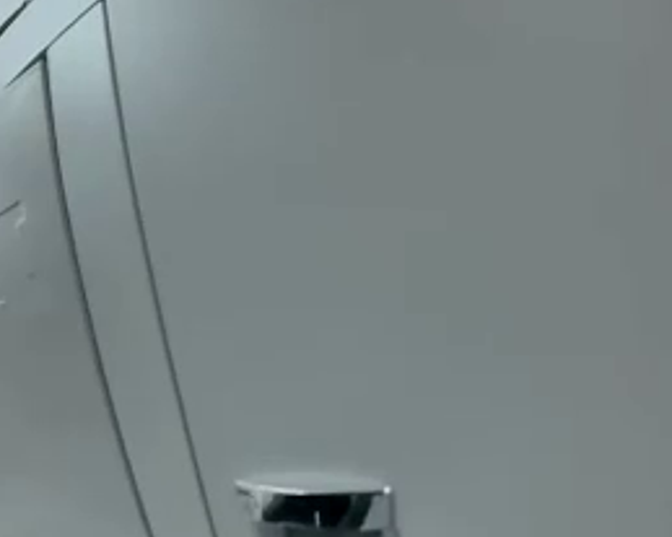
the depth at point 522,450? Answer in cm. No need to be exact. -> Around 7cm
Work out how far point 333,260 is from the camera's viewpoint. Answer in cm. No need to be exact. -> Around 8cm
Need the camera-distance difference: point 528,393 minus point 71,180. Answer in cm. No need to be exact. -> Around -3cm
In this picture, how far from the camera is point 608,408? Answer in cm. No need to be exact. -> Around 7cm
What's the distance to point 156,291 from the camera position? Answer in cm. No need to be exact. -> Around 10cm
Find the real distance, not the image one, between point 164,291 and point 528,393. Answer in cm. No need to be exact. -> Around 9cm
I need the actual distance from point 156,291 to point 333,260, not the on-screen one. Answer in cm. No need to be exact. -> Around 5cm
